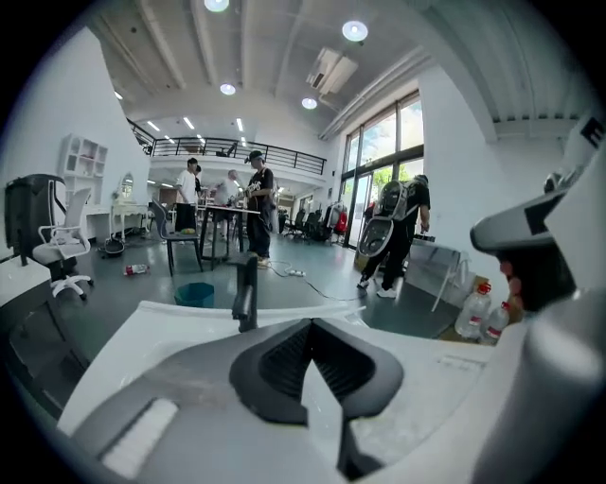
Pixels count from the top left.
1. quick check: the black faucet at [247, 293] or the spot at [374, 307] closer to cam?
the black faucet at [247, 293]
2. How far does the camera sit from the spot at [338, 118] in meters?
3.88 m
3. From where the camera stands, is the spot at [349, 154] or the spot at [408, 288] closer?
the spot at [408, 288]
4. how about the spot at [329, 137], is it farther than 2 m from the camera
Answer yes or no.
yes
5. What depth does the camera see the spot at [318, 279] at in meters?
1.78 m
